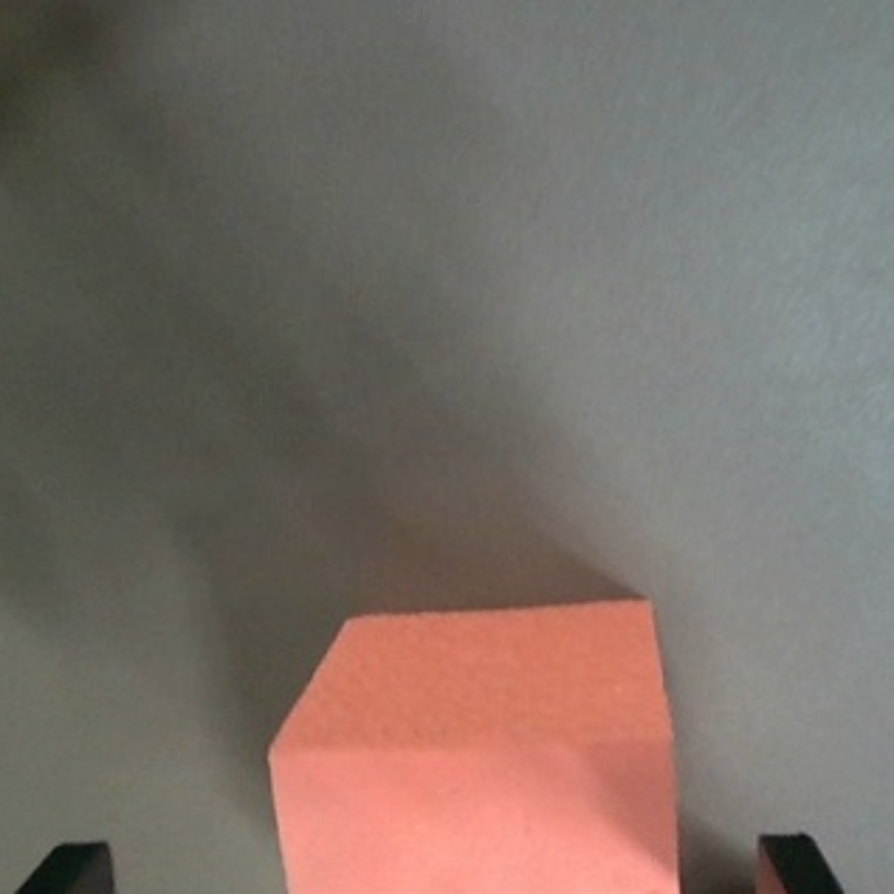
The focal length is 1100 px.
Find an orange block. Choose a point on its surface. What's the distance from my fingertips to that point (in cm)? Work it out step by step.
Where the fingertips would meet: at (439, 853), depth ≈ 16.4 cm
Orange block: at (469, 760), depth ≈ 15.4 cm
Forward = object depth − fingertip depth = 15.4 − 16.4 = -1.0 cm
Right of the fingertips ≈ 0.5 cm
Down from the fingertips ≈ -1.7 cm
Total distance = √(forward² + right² + down²) = √((-1.0)² + 0.5² + (-1.7)²) = 2.0 cm
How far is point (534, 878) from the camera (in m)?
0.157
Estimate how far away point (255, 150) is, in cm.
19.8
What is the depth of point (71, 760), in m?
0.227
